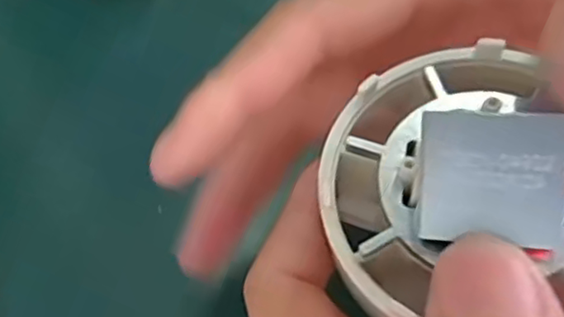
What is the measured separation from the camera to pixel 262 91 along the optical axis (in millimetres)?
121

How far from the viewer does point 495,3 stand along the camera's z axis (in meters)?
0.13

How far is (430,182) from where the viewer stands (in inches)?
4.02

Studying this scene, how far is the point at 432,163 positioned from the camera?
0.10 m

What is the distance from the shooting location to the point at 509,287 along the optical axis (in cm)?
9.2

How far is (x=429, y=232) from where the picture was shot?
0.10 metres

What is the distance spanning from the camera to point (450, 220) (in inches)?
3.96

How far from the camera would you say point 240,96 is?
12.0 centimetres

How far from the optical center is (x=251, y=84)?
12.0 centimetres
